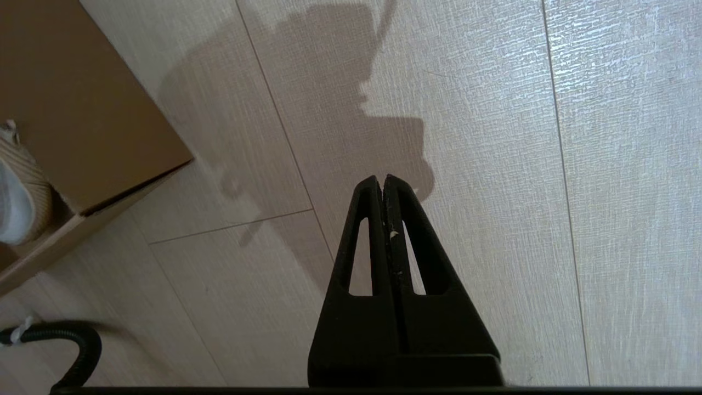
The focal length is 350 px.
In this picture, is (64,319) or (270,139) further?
(64,319)

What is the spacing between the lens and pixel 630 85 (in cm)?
23.5

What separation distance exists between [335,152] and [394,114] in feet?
0.19

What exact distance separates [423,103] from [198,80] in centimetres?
19.0

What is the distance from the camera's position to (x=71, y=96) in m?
0.26

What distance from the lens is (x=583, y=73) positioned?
238 millimetres

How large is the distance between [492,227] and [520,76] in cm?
12.2

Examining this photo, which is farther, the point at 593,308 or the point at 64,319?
the point at 64,319

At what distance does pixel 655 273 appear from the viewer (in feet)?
0.93

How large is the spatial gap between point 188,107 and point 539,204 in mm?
309

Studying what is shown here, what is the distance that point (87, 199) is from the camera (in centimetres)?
23.3

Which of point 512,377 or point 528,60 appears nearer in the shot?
point 528,60

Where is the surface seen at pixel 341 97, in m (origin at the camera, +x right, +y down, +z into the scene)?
(-0.008, -0.081, 0.281)

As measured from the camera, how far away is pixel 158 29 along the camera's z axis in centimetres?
28.9

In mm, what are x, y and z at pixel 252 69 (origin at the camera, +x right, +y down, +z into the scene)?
(-81, -106, 287)

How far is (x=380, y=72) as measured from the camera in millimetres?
267

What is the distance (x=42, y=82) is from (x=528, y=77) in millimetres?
338

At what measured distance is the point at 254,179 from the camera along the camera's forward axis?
33.0cm

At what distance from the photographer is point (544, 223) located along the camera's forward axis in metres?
0.29

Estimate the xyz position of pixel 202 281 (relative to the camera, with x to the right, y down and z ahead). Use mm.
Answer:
(-170, 93, 401)

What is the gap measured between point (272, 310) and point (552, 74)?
0.34 m
